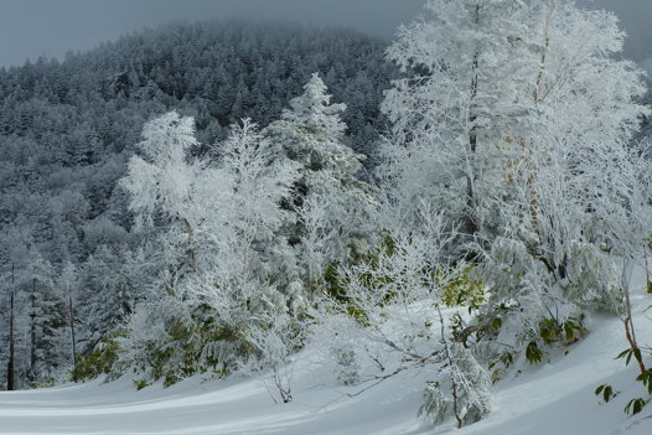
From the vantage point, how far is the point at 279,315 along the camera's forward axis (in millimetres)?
19492

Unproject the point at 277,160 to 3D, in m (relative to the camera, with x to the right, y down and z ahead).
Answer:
(-1.66, -1.88, 23.23)

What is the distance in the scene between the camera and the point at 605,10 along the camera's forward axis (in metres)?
17.5

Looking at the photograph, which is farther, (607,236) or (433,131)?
(433,131)

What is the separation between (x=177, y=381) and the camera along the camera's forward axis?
22.5 meters

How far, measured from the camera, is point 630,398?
7473 mm

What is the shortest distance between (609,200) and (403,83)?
321 inches

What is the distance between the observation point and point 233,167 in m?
24.3

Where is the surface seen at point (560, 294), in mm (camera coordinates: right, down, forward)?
(3633, 1225, 11535)

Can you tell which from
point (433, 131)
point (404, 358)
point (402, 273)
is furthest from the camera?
point (433, 131)

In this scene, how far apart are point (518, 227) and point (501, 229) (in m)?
2.65

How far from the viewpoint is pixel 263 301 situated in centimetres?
2070

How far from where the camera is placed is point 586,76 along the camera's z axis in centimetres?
1727

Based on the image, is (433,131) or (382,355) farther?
(433,131)

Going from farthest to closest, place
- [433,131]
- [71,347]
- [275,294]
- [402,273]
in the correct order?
1. [71,347]
2. [275,294]
3. [433,131]
4. [402,273]

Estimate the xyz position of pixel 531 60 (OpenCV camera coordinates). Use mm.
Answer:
(4572, -3551, 16851)

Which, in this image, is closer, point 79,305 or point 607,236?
point 607,236

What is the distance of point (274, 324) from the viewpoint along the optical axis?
1769 cm

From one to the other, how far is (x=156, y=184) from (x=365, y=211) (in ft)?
23.5

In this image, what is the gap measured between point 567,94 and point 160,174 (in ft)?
42.6

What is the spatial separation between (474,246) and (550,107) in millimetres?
4421

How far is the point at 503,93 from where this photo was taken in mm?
16474

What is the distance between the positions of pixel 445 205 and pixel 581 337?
6.04 meters
